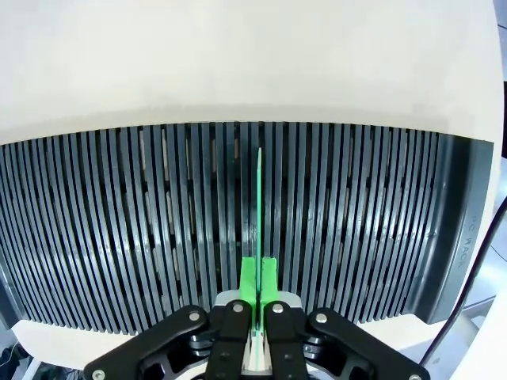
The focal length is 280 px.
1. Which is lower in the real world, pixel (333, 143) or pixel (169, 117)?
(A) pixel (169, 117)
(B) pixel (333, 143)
A
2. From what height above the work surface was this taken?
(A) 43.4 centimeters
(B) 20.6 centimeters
B
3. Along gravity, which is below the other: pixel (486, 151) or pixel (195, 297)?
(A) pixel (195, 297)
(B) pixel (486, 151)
A
